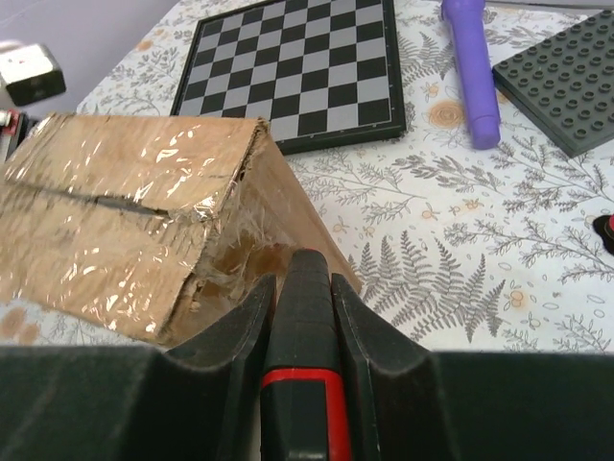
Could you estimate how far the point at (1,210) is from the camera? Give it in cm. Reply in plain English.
19.8 cm.
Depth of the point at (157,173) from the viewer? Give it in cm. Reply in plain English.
Its depth is about 17.3 cm.
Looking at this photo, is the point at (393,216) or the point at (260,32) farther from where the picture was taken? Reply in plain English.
It's the point at (260,32).
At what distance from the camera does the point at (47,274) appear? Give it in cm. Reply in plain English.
Approximately 16.7 cm.
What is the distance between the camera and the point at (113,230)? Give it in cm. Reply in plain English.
The camera is 16.6 cm from the point at (113,230).
